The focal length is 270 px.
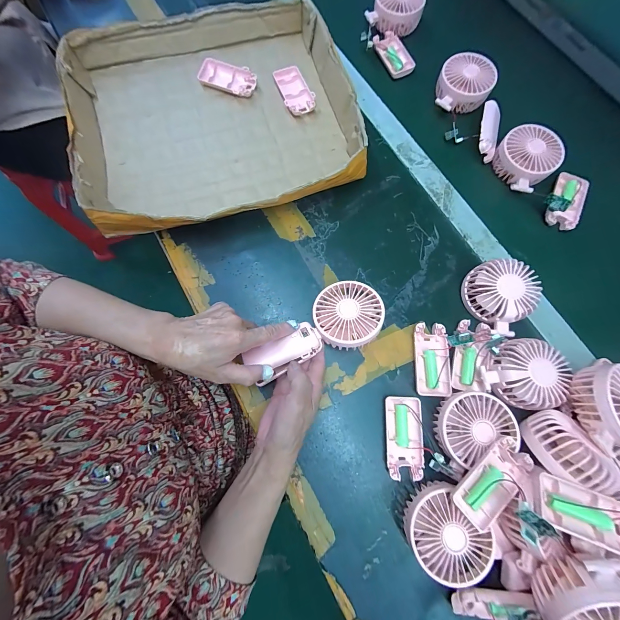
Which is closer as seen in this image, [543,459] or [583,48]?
[543,459]

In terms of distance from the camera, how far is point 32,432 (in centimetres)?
17.9

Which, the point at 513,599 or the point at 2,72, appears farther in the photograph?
the point at 2,72

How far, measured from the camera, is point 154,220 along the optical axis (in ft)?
1.172

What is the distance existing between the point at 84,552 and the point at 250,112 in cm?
58.1

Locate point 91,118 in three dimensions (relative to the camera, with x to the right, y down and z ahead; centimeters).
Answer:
(-35.9, -31.5, 45.1)

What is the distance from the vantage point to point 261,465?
11.07 inches

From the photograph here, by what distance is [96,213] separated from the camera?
1.134 feet

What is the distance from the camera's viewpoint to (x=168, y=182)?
43.7 centimetres

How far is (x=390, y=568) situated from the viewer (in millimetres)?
311

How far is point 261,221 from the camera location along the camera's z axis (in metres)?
0.423

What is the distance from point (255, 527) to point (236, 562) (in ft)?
0.115

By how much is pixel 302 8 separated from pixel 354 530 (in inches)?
31.31

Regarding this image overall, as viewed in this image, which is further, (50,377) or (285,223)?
(285,223)

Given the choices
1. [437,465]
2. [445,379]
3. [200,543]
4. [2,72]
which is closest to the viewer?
[200,543]

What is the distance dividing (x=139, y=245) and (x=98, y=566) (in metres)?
1.252

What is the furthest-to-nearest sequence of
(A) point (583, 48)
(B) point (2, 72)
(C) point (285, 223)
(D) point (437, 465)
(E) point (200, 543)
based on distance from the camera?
(B) point (2, 72) → (A) point (583, 48) → (C) point (285, 223) → (D) point (437, 465) → (E) point (200, 543)

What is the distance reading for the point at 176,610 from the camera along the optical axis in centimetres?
25.8

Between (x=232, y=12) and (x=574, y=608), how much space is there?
875 millimetres

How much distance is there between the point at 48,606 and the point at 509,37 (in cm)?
102.7

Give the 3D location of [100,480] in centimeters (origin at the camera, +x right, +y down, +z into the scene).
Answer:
(-15.3, 12.5, 20.0)

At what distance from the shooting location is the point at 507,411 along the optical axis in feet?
1.045

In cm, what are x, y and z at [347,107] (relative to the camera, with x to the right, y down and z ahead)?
(6.0, -31.9, 43.2)
